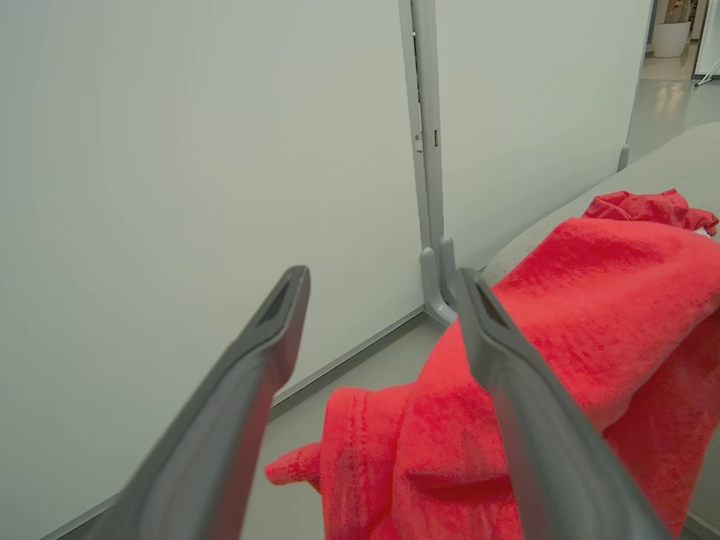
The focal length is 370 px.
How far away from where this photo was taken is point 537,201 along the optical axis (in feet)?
3.520

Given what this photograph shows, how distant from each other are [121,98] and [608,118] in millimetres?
1341

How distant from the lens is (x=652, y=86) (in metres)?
3.328

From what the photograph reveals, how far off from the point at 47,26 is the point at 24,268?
283mm

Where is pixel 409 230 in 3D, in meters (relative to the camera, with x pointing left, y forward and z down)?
(-0.110, 0.813, -0.089)

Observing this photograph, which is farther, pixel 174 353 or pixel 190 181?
pixel 174 353

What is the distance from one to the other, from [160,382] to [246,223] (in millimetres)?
300

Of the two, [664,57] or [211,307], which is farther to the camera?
[664,57]

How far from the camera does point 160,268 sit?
21.46 inches

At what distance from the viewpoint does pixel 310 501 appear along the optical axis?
64.5cm

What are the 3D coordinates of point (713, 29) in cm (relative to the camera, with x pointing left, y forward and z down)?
(-308.0, 284.0, -209.3)

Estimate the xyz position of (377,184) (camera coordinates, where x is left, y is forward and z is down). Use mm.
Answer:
(-35, 718, -171)

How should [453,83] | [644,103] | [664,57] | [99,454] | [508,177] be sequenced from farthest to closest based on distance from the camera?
[664,57] → [644,103] → [508,177] → [453,83] → [99,454]

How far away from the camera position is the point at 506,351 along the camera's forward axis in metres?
0.077

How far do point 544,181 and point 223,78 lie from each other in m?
0.919

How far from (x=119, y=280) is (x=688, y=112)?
12.406 feet

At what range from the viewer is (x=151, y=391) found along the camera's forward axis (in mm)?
607

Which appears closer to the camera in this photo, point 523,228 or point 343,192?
point 343,192

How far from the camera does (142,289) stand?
54.2cm

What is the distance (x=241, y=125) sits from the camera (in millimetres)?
535

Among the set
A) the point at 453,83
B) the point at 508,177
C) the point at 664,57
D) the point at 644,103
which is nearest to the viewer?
the point at 453,83

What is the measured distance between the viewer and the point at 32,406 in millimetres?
512

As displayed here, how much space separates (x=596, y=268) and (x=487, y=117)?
760 mm
